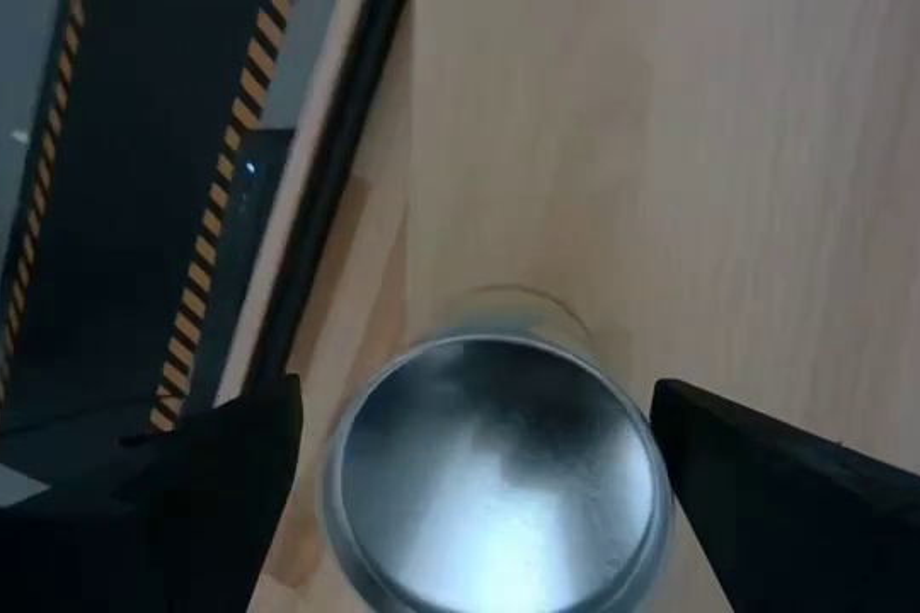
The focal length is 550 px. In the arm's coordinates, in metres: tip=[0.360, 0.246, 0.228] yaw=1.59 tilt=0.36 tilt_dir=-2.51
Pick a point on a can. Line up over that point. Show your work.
Can: at (491, 458)
Going straight down, the gripper lands at: (490, 408)
Error right in the picture: about 0.001 m
Error up in the picture: about -0.008 m
Picture right, in the arm's axes = (cos(yaw), sin(yaw)) = (cos(1.59), sin(1.59)) = (-0.019, 1.000)
Picture up, in the arm's axes = (-sin(yaw), cos(yaw)) = (-1.000, -0.019)
Move = error right * picture right + error up * picture up = 0.001 * (-0.019, 1.000) + (-0.008) * (-1.000, -0.019) = (0.008, 0.001) m
Goal = tip + move = (0.360, 0.246) + (0.008, 0.001) = (0.368, 0.247) m
Distance to move = sqrt(0.008^2 + 0.001^2) = 0.008 m
Lined up before moving (within 0.02 m)? 0.008 < 0.02, so yes
